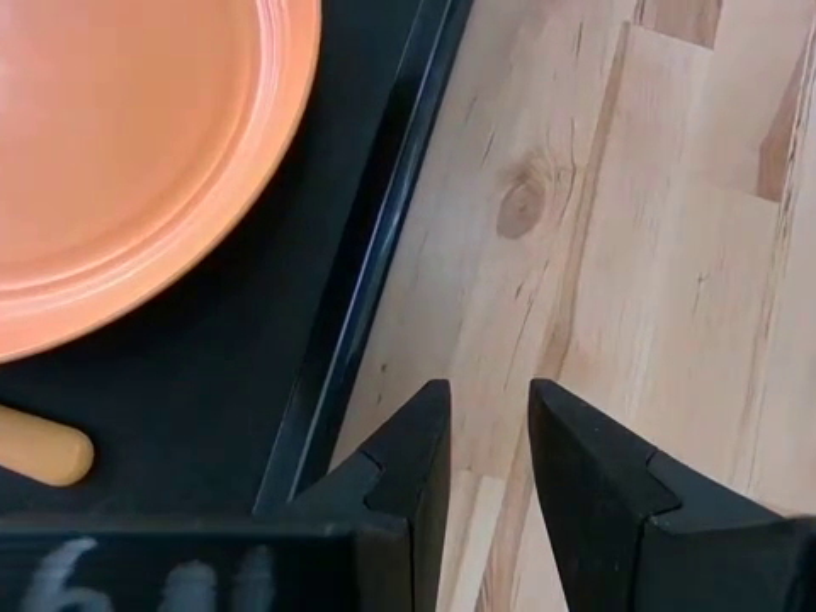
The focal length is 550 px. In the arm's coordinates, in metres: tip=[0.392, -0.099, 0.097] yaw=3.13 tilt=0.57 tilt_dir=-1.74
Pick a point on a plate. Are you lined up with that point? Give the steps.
Plate: at (99, 113)
Spot straight below the gripper: (447, 418)
Gap right in the image ≈ -0.136 m
Gap up in the image ≈ 0.115 m
Image right, in the arm's axes = (cos(yaw), sin(yaw)) = (cos(3.13), sin(3.13)) = (-1.000, 0.012)
Image up, in the arm's axes = (-sin(yaw), cos(yaw)) = (-0.012, -1.000)
Move = gap right × image right + gap up × image up = -0.136 × (-1.000, 0.012) + 0.115 × (-0.012, -1.000) = (0.135, -0.117) m
New position = tip + move = (0.392, -0.099) + (0.135, -0.117) = (0.527, -0.216) m
Length of the move = √(0.135² + (-0.117)²) = 0.179 m
Lined up (within 0.02 m)? 0.179 ≥ 0.02, so no
